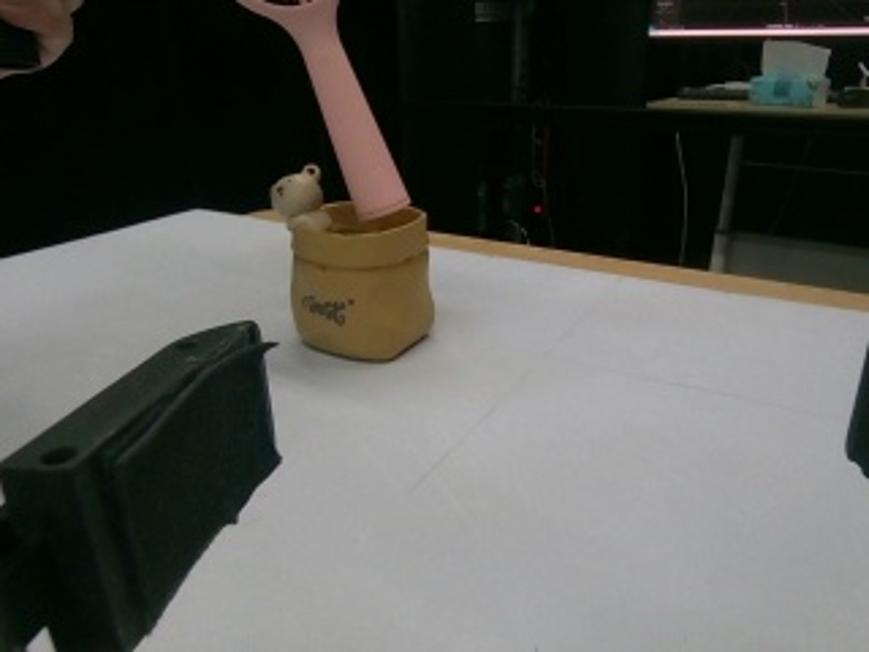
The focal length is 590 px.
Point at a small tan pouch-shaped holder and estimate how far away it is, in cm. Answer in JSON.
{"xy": [359, 275], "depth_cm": 31.6}
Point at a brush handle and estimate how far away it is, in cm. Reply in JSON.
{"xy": [357, 156], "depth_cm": 31.5}
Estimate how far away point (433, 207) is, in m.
1.606
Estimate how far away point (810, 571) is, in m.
0.197
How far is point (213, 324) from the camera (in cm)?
39.1
